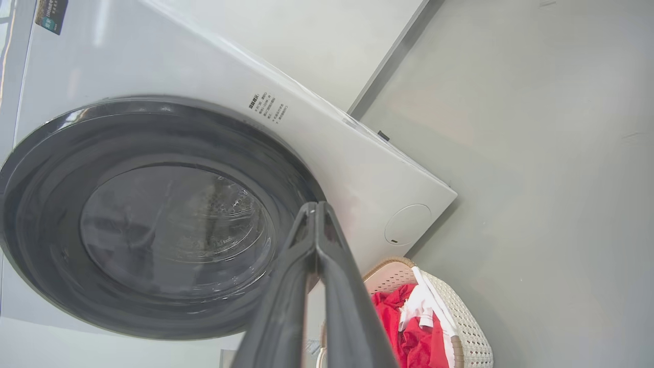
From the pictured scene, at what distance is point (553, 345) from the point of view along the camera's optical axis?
1.152 ft

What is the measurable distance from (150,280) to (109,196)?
19.6cm

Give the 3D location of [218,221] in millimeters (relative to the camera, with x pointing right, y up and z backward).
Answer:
(-208, -35, -487)

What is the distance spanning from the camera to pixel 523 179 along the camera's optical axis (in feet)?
1.550

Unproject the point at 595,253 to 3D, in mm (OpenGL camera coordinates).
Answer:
(387, -72, -349)

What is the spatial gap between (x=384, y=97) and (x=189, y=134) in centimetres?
88.5

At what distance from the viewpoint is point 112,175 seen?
1.157 feet

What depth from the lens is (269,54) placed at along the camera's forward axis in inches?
33.17

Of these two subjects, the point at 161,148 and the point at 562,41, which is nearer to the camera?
the point at 161,148

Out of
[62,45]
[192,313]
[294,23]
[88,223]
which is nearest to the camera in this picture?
[62,45]

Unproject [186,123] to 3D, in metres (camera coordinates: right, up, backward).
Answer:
(-0.182, 0.104, -0.328)

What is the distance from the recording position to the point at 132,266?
464 millimetres

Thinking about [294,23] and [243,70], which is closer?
[243,70]

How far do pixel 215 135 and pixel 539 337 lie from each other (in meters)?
0.556

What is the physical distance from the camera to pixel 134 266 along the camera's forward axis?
0.466m

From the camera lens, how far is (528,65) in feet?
1.786

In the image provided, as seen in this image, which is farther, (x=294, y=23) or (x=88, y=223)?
(x=294, y=23)

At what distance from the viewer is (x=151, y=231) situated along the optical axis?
45.7cm

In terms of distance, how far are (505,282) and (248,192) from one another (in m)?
0.472

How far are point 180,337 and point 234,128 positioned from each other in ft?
1.496

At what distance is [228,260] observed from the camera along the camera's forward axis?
20.90 inches

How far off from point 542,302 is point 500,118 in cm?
39.0

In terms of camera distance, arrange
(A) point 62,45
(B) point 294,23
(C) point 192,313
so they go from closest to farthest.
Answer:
(A) point 62,45 → (C) point 192,313 → (B) point 294,23
